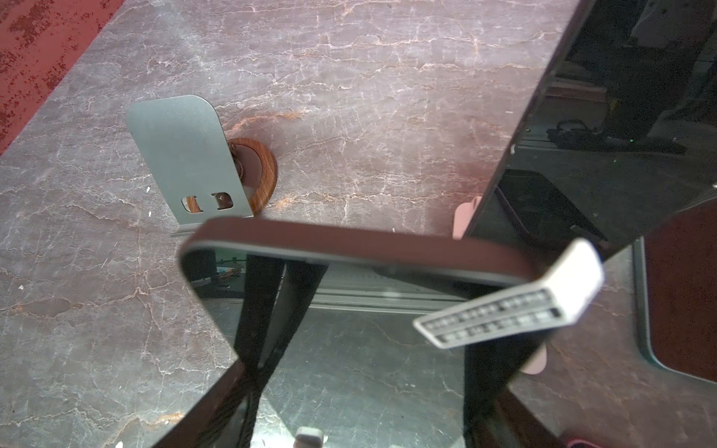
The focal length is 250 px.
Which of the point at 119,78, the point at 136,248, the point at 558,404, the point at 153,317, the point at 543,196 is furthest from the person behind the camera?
the point at 119,78

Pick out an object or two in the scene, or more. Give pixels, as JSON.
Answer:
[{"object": "wooden ring", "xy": [267, 176]}, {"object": "phone", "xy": [349, 349]}]

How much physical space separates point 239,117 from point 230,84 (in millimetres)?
56

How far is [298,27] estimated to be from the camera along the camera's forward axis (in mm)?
330

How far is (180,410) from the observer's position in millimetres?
193

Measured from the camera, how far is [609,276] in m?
0.187

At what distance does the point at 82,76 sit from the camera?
35.5 centimetres

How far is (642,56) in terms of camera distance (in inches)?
2.80

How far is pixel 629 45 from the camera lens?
0.070 metres

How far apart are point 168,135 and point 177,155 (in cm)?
1.5

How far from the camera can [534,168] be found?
105mm

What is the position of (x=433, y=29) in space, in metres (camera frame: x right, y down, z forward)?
(0.093, -0.208, 0.298)

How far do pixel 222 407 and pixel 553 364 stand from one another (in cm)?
20.9

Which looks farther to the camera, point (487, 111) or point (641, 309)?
point (487, 111)

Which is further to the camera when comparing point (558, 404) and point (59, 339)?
point (59, 339)

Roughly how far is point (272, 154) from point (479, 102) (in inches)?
8.54

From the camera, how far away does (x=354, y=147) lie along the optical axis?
255 millimetres

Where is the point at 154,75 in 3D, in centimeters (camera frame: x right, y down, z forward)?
(-26.6, -17.6, 33.5)
